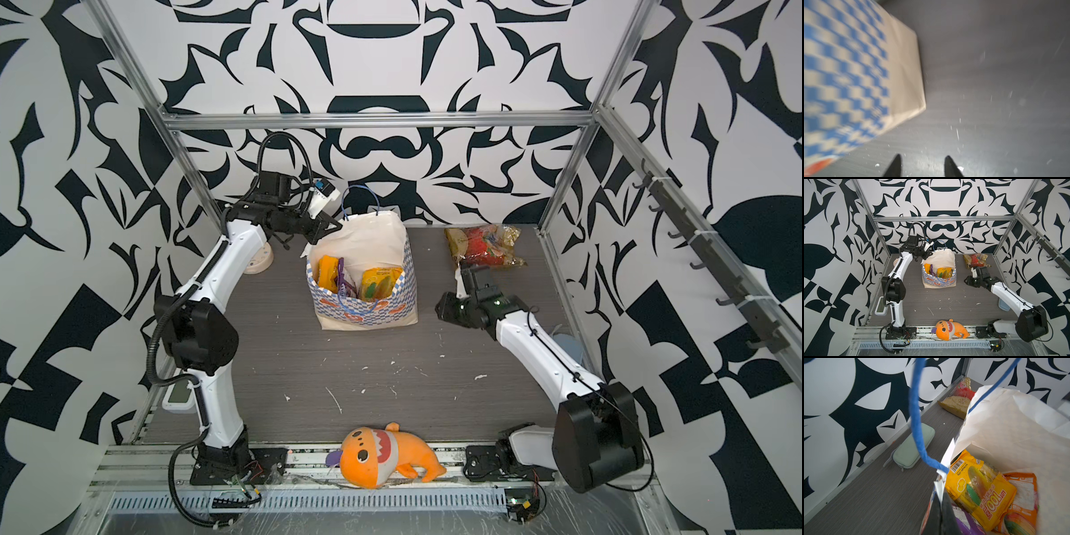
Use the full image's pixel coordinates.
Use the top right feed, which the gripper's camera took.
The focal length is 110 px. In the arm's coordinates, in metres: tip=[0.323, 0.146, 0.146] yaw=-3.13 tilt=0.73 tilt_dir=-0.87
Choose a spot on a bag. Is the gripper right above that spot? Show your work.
Bag: at (828, 72)
Where the gripper would land: (957, 130)
Error right in the image ≈ -0.074 m
Error up in the image ≈ 0.070 m
Image right, in the arm's axes = (cos(yaw), sin(yaw)) = (cos(-3.13), sin(-3.13)) = (-1.000, -0.012)
Image up, in the arm's axes = (-sin(yaw), cos(yaw)) = (0.012, -1.000)
Move = error right × image right + error up × image up = -0.074 × (-1.000, -0.012) + 0.070 × (0.012, -1.000) = (0.075, -0.069) m
New position = tip + move = (0.323, 0.146) + (0.075, -0.069) = (0.398, 0.077) m
Distance to move = √(0.075² + (-0.069)²) = 0.102 m
Lined up (within 0.02 m)? 0.102 ≥ 0.02, so no
